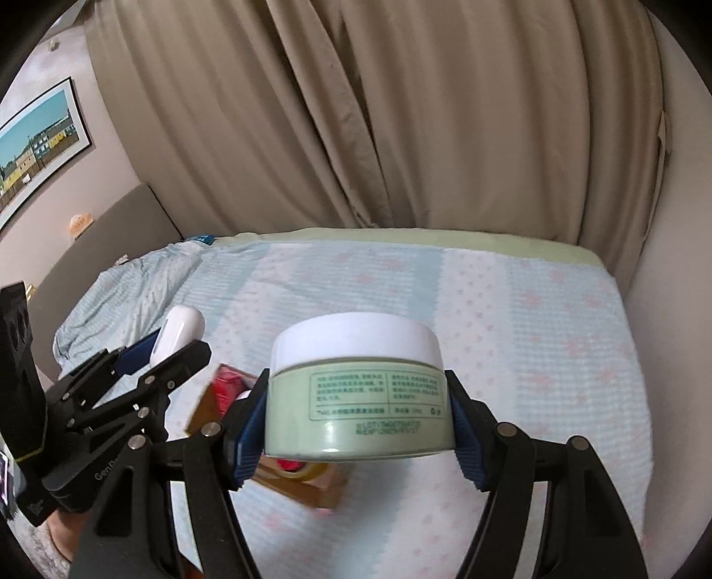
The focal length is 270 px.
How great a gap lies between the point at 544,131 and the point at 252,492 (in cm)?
103.8

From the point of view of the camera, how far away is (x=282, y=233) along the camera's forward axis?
1.028 meters

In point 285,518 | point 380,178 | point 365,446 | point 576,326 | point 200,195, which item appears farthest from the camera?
point 200,195

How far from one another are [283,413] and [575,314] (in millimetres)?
639

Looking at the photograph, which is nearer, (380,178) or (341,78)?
(341,78)

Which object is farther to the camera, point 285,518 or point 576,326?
point 576,326

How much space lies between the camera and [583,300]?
1.552 ft

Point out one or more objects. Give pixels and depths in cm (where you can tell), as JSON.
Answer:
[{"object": "white lid", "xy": [356, 338], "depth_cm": 8.4}, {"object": "tray", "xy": [312, 486]}, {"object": "earbud case", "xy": [178, 332], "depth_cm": 14.8}, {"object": "rumpled blanket", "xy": [134, 285], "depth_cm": 89.7}]

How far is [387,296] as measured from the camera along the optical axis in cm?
63.5

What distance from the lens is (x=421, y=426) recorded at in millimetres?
73

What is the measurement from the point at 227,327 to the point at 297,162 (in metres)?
0.547

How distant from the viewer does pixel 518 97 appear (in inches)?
16.49

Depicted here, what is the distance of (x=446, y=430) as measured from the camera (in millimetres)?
79

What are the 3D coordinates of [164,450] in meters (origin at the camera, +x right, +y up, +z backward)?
(-0.062, -0.049, -0.063)

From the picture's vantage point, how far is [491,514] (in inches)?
1.68

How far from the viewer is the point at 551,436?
1.092 ft

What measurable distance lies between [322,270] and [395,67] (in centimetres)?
60.4

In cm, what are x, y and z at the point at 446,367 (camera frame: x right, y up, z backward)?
(17.1, -12.7, -48.3)
